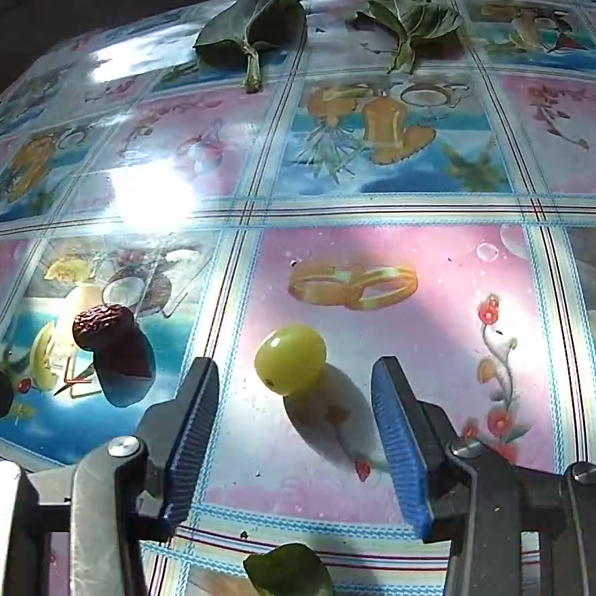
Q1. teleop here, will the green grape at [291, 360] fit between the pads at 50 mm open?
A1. yes

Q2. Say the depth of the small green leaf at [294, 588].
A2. approximately 103 mm

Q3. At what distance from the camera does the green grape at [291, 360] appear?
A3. approximately 137 mm

